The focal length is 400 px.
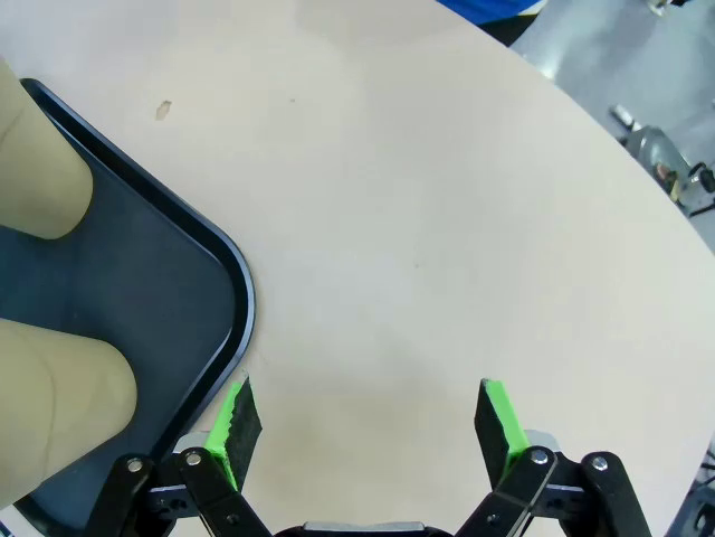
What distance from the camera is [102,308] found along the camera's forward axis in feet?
0.739

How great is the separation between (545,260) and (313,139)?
18.8cm

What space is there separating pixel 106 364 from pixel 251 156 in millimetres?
162

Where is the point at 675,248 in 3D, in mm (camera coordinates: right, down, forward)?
(300, -31, 302)

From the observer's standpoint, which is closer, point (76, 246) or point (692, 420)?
point (76, 246)

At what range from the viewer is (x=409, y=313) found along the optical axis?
257 mm

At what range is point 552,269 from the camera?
0.909 feet

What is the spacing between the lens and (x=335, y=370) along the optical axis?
9.66 inches

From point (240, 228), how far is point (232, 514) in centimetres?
20.0

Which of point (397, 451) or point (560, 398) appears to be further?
point (560, 398)

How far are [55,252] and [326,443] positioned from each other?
0.744ft

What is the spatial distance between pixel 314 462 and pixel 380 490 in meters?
0.047

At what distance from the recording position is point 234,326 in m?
0.235

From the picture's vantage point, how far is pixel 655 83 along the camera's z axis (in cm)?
136.0

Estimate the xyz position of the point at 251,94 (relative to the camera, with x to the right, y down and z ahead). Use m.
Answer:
(-0.078, -0.135, 0.265)

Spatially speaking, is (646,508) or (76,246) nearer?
(76,246)

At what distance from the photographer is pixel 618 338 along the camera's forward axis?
278 mm

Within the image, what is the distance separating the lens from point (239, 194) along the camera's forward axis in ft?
0.831

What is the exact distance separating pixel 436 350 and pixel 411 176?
0.119 m

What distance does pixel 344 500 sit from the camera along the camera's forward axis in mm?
233

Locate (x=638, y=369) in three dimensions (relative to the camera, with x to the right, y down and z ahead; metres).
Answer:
(0.233, 0.074, 0.277)
